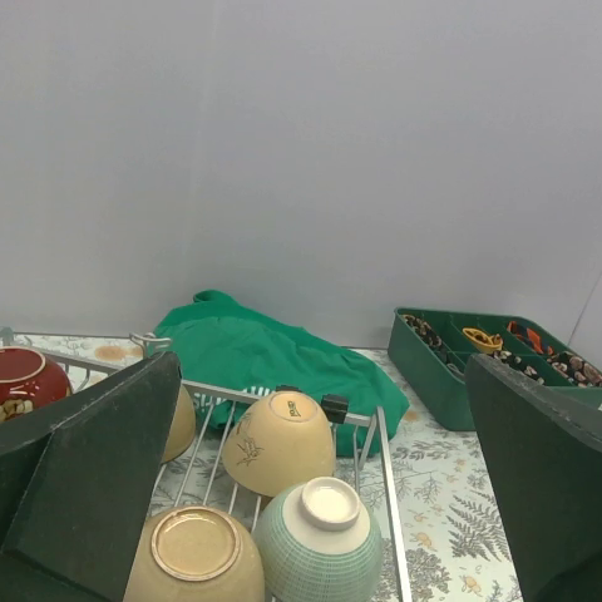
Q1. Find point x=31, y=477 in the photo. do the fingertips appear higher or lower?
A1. Higher

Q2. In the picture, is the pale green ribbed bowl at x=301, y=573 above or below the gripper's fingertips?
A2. Below

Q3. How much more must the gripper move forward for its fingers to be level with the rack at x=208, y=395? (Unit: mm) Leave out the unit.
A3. 190

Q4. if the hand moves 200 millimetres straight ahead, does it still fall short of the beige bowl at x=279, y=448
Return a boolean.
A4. False

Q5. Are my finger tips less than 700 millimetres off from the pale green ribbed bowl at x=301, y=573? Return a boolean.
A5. True

